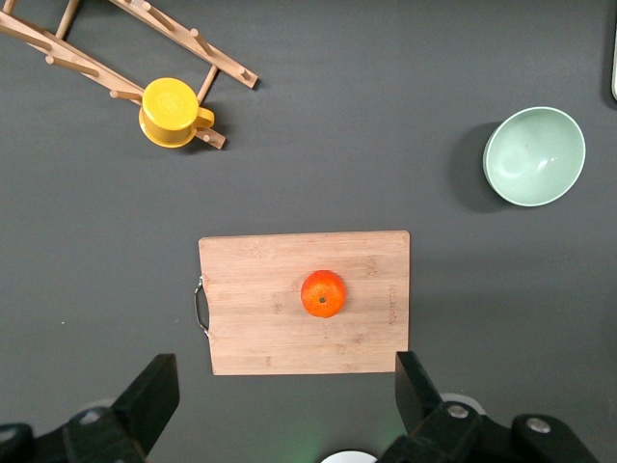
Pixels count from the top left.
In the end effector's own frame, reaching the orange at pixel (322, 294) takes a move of 2.5 cm to the right, 5.5 cm down and 37.0 cm forward.
